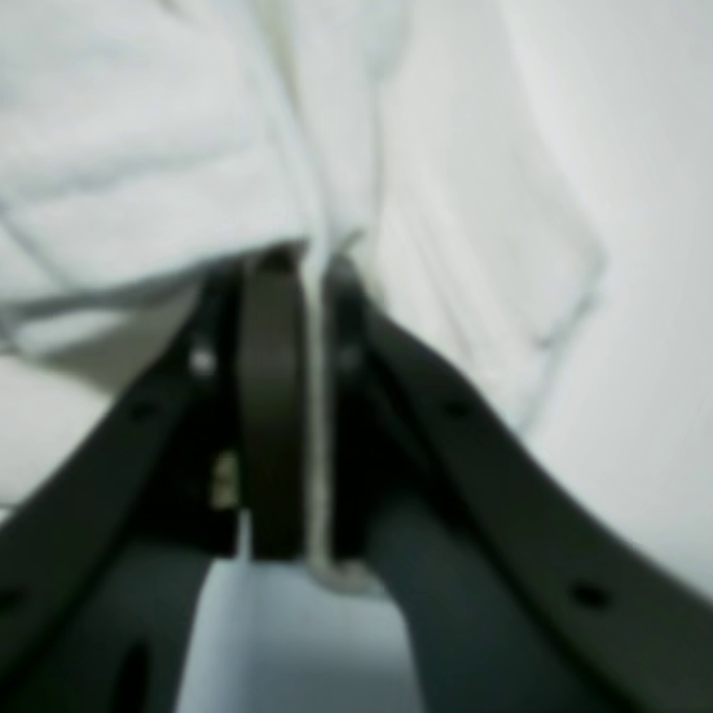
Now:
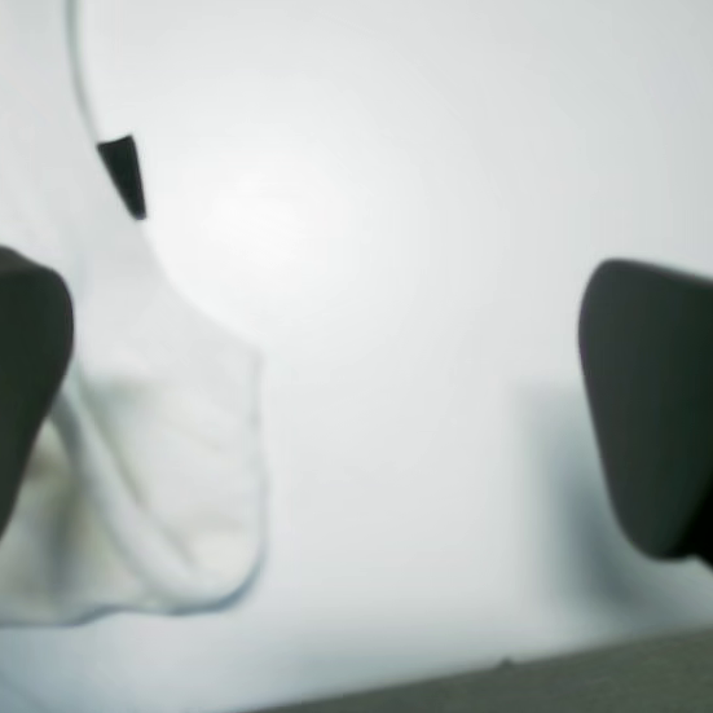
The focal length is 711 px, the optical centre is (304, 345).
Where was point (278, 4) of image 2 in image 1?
out of view
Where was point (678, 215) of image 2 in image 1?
out of view
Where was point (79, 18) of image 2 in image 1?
out of view
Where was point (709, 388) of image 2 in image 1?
on the gripper
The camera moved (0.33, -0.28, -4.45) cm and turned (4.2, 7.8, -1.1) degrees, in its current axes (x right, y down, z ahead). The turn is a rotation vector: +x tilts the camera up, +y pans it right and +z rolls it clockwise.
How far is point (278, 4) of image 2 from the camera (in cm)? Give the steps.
In image 1: out of view, so can't triangulate
Depth by eye ~ 16.9 cm
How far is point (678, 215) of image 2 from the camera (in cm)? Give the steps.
In image 1: out of view, so can't triangulate
Depth by eye ~ 17.0 cm
